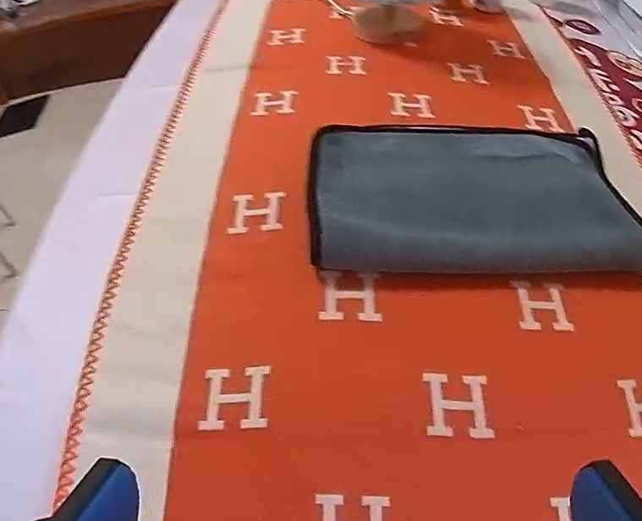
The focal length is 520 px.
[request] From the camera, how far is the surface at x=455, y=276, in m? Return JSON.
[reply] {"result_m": 0.399}
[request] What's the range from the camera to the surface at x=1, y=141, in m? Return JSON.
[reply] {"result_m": 1.911}
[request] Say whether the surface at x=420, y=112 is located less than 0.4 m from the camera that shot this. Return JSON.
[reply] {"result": false}
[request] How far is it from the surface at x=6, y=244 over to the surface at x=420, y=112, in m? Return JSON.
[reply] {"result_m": 1.517}
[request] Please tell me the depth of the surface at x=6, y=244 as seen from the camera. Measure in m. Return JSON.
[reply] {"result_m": 1.518}
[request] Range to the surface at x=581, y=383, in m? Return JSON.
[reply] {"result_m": 0.333}
